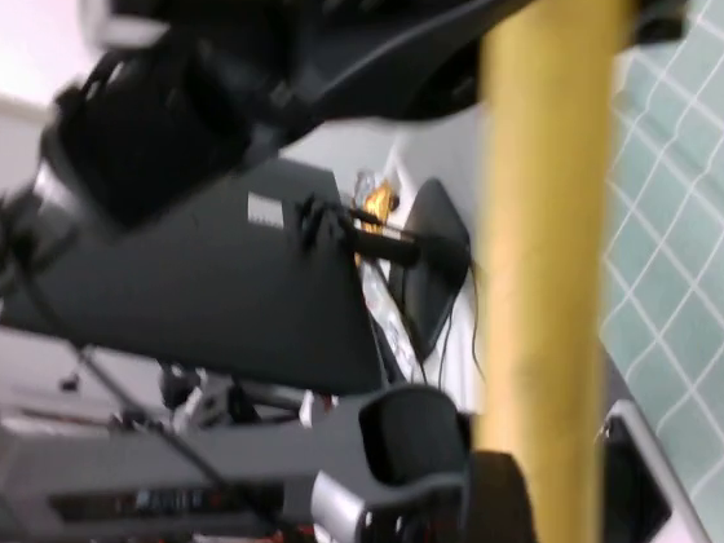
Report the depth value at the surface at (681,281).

0.501 m

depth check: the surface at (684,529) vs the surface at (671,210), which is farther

the surface at (671,210)

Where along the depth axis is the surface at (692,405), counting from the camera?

0.468 m

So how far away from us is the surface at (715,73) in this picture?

0.515 m

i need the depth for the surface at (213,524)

0.425 m

